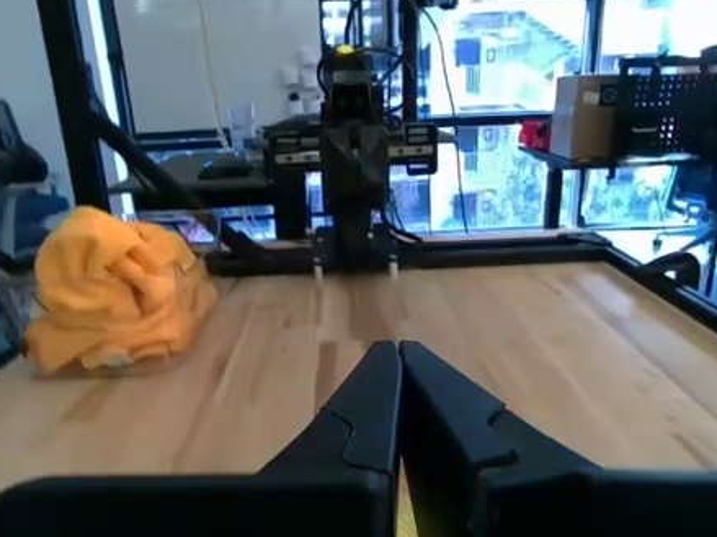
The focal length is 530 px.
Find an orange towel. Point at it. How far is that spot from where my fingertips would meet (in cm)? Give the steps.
Where the fingertips would meet: pixel (403, 363), depth ≈ 10.9 cm
Orange towel: pixel (126, 291), depth ≈ 48.0 cm
Ahead = object depth - fingertip depth = 48.0 - 10.9 = 37.1 cm
Right of the fingertips ≈ -21.5 cm
Down from the fingertips ≈ -0.2 cm
Distance = √(ahead² + right² + down²) = √(37.1² + (-21.5)² + (-0.2)²) = 42.9 cm
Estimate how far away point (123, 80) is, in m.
2.872
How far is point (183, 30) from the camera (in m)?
2.791
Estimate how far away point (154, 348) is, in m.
0.517
